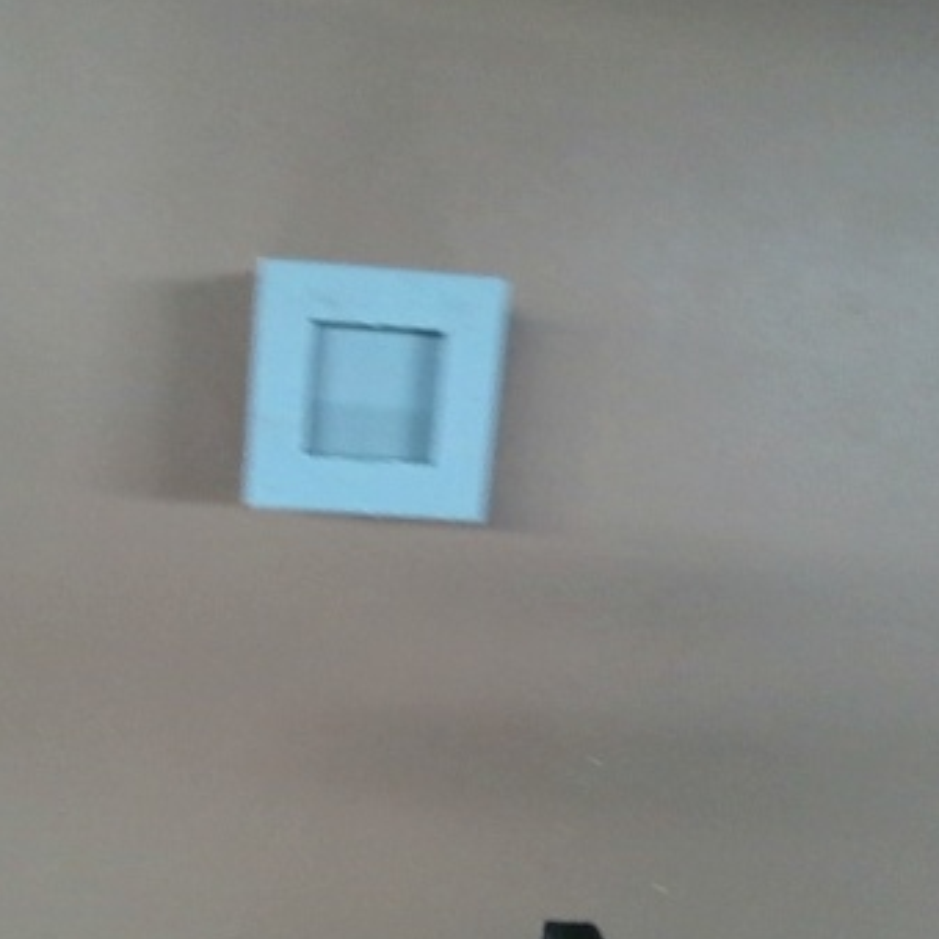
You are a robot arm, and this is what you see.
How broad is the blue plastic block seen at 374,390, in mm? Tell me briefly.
93 mm or so.
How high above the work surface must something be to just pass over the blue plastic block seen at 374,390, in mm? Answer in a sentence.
It reaches 76 mm.
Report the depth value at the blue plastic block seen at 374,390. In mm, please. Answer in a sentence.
That's 407 mm.
